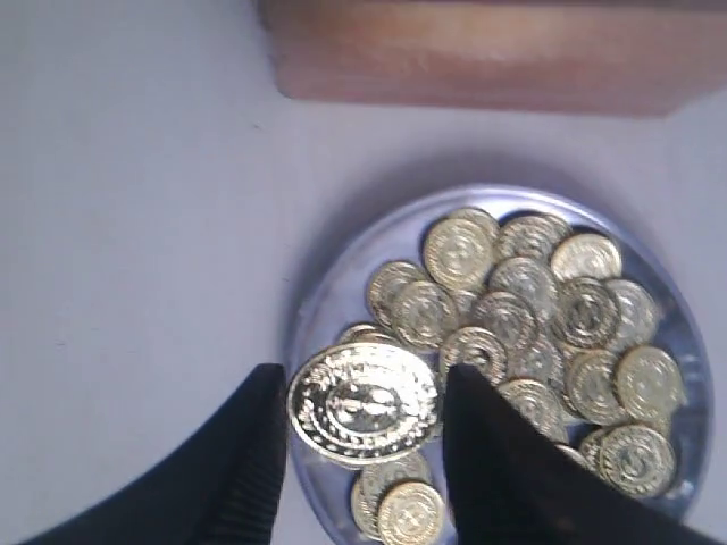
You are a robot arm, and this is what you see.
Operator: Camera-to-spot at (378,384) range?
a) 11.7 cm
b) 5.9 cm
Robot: a)
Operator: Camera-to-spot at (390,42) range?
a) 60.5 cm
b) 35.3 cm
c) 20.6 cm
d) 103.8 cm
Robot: c)
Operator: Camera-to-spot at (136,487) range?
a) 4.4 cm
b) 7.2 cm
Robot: b)
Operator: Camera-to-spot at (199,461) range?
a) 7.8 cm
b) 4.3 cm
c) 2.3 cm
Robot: a)
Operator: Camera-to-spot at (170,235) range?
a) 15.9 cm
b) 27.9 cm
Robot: b)
